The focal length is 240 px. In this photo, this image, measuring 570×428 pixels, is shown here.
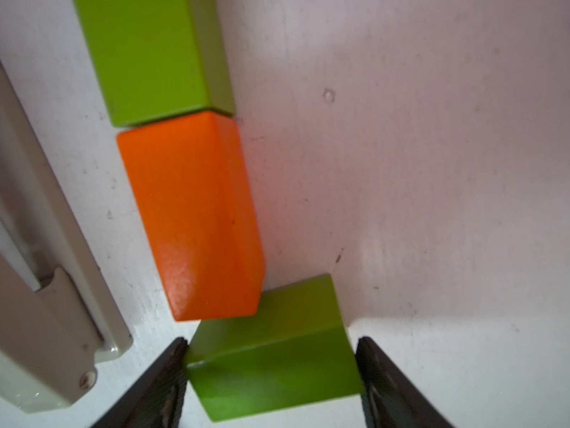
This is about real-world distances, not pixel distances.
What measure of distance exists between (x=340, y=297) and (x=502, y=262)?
67 millimetres

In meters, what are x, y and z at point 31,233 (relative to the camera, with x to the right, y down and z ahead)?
(-0.105, 0.008, 0.096)

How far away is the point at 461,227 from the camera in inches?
3.87

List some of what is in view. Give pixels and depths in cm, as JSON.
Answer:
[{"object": "stapler", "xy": [19, 296], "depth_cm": 8.3}, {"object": "counter", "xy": [464, 186], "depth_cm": 9.4}, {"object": "orange block", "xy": [196, 222], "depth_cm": 7.0}]

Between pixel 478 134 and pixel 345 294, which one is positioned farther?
pixel 345 294

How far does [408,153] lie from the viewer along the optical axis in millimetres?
92

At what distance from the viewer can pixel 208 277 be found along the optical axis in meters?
0.07

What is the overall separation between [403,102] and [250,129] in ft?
0.18

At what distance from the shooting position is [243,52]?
84 millimetres

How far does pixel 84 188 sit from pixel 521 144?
17.2 cm

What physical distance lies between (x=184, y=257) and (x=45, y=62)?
8.9 centimetres

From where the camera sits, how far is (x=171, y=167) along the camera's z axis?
0.217 ft

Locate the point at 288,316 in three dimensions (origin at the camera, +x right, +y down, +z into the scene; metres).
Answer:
(0.001, 0.035, 0.087)

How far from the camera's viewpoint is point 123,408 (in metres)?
0.06

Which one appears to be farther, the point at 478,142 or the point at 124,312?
the point at 124,312

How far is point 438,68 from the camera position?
0.274 ft

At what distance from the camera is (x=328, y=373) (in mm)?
81

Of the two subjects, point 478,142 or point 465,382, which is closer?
point 478,142
